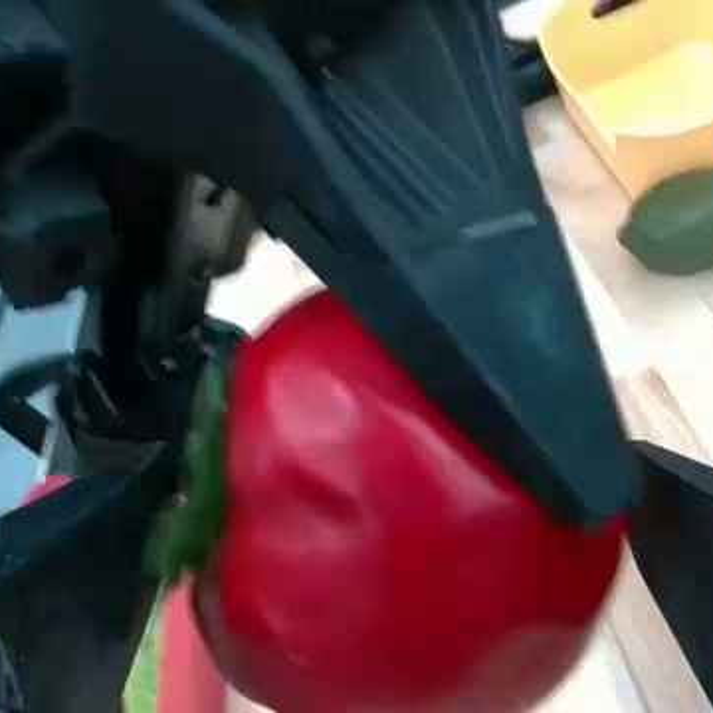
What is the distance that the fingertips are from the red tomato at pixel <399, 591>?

approx. 4.0 cm

